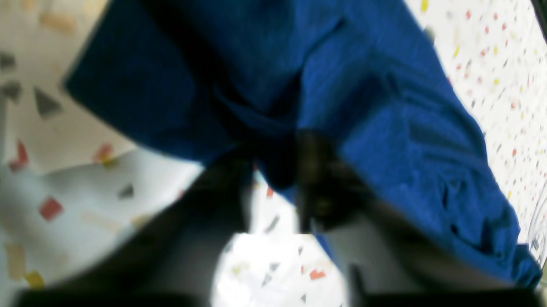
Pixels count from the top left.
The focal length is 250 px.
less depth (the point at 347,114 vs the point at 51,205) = point at 51,205
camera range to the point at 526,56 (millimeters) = 299
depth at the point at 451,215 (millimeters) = 233
